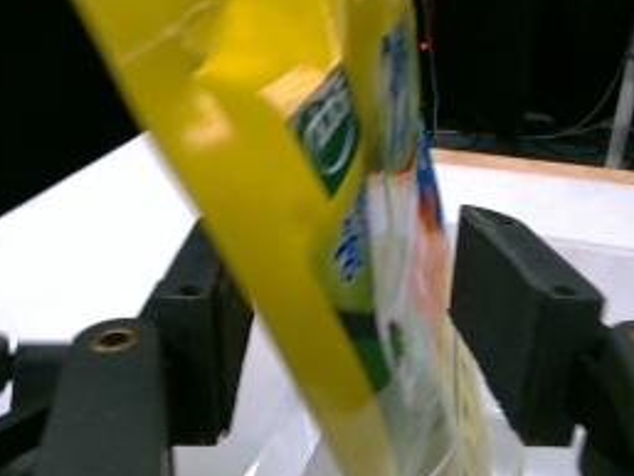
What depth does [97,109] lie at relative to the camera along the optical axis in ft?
4.211

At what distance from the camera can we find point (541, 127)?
1.915m

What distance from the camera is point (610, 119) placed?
177.8cm

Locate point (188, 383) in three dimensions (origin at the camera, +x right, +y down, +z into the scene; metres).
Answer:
(-0.018, 0.021, 0.077)

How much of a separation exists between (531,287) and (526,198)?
0.335 m

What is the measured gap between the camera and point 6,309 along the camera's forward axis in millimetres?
348

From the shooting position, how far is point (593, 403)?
73 mm

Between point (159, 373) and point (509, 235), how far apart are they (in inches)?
2.40

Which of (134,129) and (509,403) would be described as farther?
(134,129)

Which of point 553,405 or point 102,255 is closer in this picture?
point 553,405

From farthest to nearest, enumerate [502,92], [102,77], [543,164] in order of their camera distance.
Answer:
[502,92], [102,77], [543,164]

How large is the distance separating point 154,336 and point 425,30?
6.452 ft

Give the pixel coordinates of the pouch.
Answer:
(329, 203)

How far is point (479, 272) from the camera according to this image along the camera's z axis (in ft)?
0.309

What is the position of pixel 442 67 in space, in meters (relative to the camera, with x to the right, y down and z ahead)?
(0.445, -0.604, 1.895)

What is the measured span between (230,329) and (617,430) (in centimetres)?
5.4

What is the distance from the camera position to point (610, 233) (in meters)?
0.343

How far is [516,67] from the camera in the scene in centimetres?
152.5
